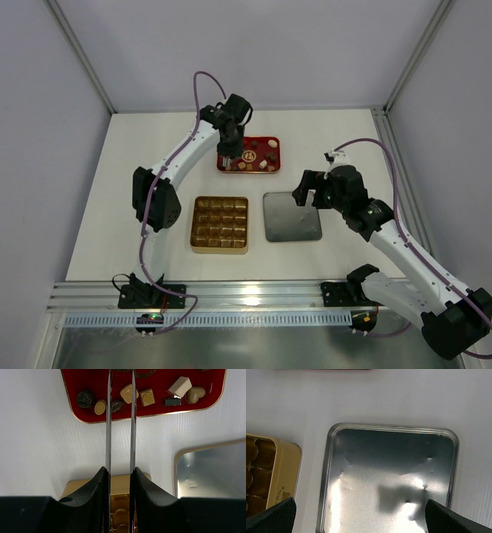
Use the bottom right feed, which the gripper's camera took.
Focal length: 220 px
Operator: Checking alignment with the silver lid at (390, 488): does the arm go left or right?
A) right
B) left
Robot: A
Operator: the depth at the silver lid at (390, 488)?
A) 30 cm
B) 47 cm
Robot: A
